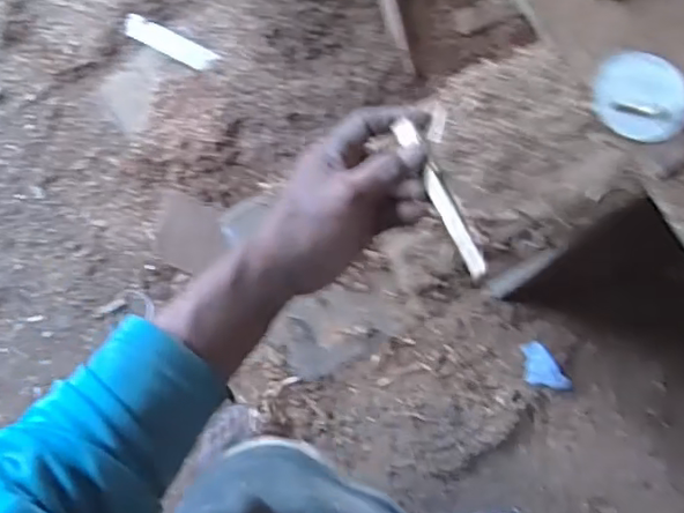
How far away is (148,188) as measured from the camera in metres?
1.417

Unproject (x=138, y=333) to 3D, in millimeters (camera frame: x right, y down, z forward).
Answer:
(-123, 46, 425)

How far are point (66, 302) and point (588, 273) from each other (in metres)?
1.064

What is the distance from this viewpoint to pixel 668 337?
1313 millimetres

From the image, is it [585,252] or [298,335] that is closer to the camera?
[298,335]

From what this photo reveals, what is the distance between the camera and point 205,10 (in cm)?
139.6

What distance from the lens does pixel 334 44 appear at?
48.13 inches

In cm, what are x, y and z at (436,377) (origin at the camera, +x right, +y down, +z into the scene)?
(18.0, 23.1, 134.7)

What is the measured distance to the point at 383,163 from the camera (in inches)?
18.06

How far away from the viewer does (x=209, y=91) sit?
136.0cm

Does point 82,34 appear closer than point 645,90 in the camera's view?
No

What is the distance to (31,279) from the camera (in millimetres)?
1425

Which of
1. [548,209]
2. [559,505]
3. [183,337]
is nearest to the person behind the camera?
[183,337]

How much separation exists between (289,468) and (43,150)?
1093 mm

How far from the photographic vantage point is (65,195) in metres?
1.443

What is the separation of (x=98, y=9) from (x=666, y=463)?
143.9 cm

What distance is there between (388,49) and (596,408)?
77.8 cm

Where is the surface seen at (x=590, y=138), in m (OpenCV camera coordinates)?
(0.260, -0.124, 0.735)

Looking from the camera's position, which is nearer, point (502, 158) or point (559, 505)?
point (502, 158)

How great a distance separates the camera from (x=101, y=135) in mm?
1438

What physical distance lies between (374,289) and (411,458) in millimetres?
719

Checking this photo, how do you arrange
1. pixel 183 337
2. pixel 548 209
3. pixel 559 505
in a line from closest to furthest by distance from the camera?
1. pixel 183 337
2. pixel 548 209
3. pixel 559 505

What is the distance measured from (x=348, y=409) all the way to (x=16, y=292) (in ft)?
2.322
